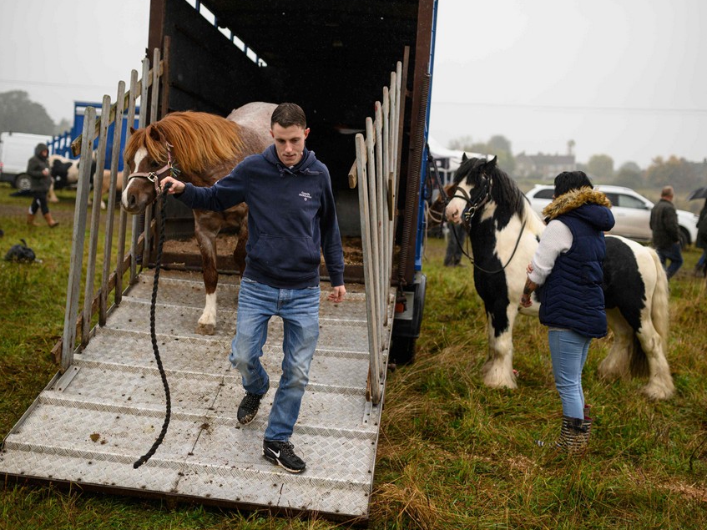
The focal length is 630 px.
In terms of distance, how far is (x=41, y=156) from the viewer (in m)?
12.2

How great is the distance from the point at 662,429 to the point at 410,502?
2302 mm

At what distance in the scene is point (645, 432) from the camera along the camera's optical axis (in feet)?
14.0

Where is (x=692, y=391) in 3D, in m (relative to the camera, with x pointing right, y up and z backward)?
(2.81, -1.05, -5.20)

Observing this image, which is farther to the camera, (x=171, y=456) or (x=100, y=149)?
(x=100, y=149)

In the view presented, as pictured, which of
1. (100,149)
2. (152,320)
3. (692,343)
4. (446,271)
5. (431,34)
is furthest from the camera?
(446,271)

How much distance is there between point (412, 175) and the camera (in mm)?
4792

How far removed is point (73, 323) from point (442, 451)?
2.36 meters

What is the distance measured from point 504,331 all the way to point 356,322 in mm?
1312

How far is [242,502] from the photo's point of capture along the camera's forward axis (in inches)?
115

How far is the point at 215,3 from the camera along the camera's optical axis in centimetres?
649

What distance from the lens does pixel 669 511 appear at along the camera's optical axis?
3186mm

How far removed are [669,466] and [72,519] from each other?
3365 mm

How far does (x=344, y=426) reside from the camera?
3.43m

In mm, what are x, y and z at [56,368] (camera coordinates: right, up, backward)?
(-2229, -777, -4721)

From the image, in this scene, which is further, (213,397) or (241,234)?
(241,234)

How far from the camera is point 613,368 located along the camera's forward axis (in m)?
5.52

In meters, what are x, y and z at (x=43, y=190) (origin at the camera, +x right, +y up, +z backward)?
(-5.89, 1.41, -11.98)

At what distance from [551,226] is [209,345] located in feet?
7.58

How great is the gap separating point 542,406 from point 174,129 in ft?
10.9

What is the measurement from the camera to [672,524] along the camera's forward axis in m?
3.11

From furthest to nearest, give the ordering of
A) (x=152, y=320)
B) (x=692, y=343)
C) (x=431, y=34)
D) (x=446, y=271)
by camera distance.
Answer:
(x=446, y=271)
(x=692, y=343)
(x=431, y=34)
(x=152, y=320)

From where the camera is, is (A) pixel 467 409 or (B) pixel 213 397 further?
(A) pixel 467 409
